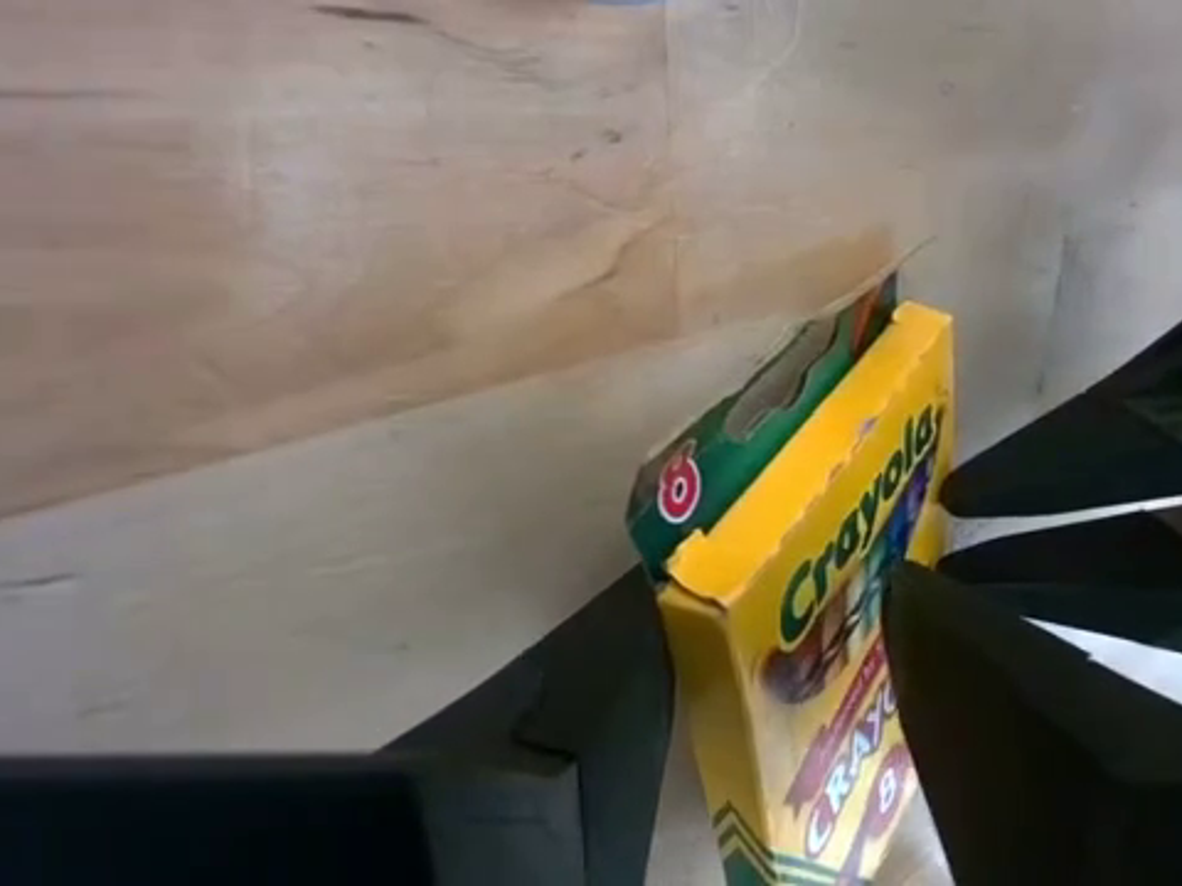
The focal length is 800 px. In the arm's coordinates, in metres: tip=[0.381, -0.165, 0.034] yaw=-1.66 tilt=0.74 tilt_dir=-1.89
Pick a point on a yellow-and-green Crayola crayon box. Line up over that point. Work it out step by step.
Yellow-and-green Crayola crayon box: pixel (769, 579)
Where the gripper would land: (782, 588)
Error right in the image ≈ -0.009 m
Error up in the image ≈ 0.010 m
Image right, in the arm's axes = (cos(yaw), sin(yaw)) = (cos(-1.66), sin(-1.66)) = (-0.089, -0.996)
Image up, in the arm's axes = (-sin(yaw), cos(yaw)) = (0.996, -0.089)
Move = error right × image right + error up × image up = -0.009 × (-0.089, -0.996) + 0.010 × (0.996, -0.089) = (0.011, 0.008) m
Goal = tip + move = (0.381, -0.165) + (0.011, 0.008) = (0.392, -0.157) m
Distance to move = √(0.011² + 0.008²) = 0.014 m
Lined up before moving (within 0.02 m)? 0.014 < 0.02, so yes
